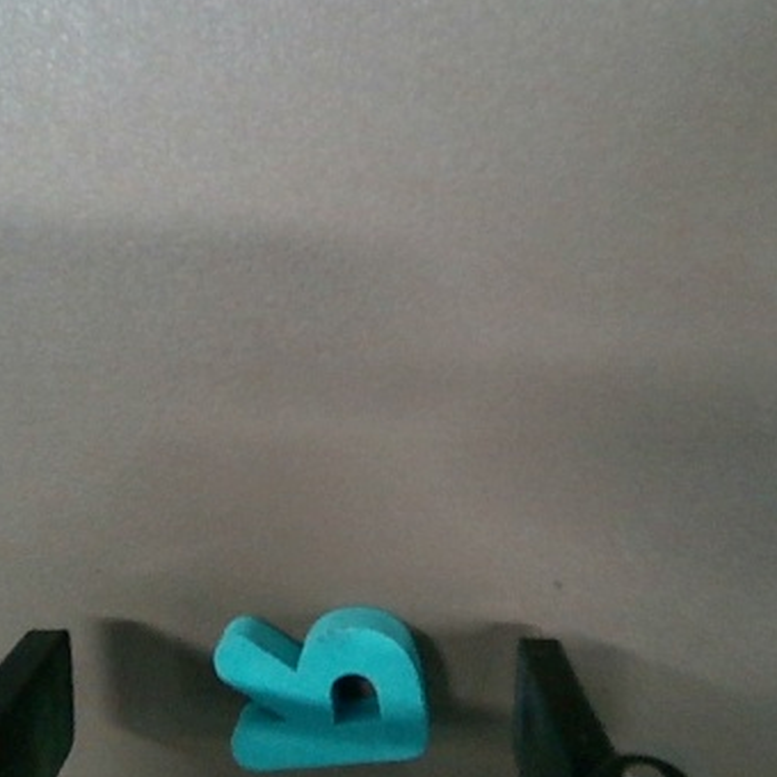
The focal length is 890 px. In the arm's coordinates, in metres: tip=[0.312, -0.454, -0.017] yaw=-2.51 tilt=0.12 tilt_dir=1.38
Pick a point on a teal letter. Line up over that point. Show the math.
Teal letter: pixel (327, 693)
Where the gripper would land: (294, 691)
Gap right in the picture ≈ 0.009 m
Gap up in the picture ≈ 0.009 m
Picture right, in the arm's axes = (cos(yaw), sin(yaw)) = (cos(-2.51), sin(-2.51)) = (-0.807, -0.590)
Picture up, in the arm's axes = (-sin(yaw), cos(yaw)) = (0.590, -0.807)
Move = gap right · picture right + gap up · picture up = 0.009 · (-0.807, -0.590) + 0.009 · (0.590, -0.807) = (-0.002, -0.013) m
Goal = tip + move = (0.312, -0.454) + (-0.002, -0.013) = (0.310, -0.467) m
Distance to move = √((-0.002)² + (-0.013)²) = 0.013 m
Already lined up (within 0.02 m)? 0.013 < 0.02, so yes
